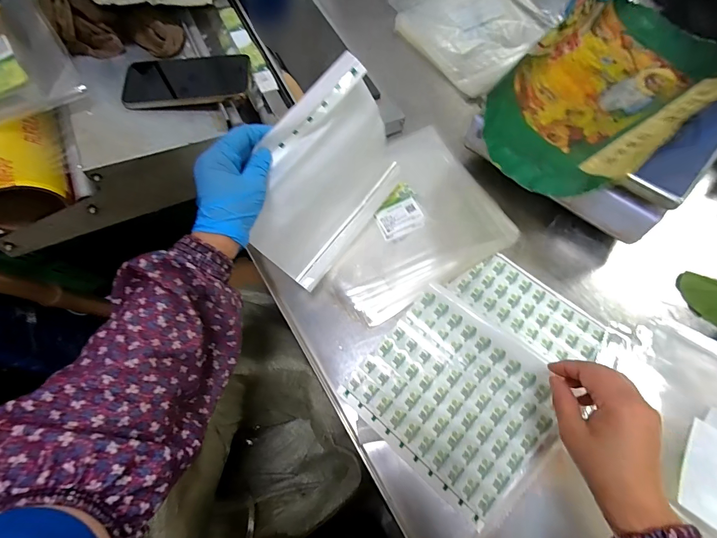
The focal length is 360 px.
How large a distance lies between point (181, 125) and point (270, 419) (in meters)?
0.468

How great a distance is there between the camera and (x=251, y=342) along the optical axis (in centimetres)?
51.6

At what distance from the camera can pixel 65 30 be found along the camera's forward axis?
0.486 metres

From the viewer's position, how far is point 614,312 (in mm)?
473

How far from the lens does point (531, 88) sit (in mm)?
482

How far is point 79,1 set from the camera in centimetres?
49.5

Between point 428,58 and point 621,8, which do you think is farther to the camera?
point 428,58

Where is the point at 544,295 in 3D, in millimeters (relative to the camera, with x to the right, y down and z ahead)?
(254, 36, 490)

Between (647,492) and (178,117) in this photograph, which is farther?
(178,117)

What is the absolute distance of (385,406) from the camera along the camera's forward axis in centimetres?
41.7

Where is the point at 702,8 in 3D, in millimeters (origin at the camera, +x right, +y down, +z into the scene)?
(659, -500, 688)

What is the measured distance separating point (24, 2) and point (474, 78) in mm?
687

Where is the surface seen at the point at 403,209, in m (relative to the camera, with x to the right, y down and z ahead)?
(0.065, -0.086, 0.522)

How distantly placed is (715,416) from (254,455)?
2.065 feet

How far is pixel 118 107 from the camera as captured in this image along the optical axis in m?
0.480

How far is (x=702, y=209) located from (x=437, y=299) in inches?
19.75

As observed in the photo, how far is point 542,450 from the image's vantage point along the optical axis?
40.5 centimetres

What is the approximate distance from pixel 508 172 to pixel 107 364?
464 millimetres

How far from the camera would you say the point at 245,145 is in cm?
36.0

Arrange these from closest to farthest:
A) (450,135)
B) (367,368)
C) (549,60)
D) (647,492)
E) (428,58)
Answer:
(647,492) < (367,368) < (549,60) < (450,135) < (428,58)

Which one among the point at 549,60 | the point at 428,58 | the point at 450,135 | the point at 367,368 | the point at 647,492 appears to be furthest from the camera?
the point at 428,58

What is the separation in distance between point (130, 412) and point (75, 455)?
1.79 inches

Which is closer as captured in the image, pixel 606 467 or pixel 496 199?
pixel 606 467
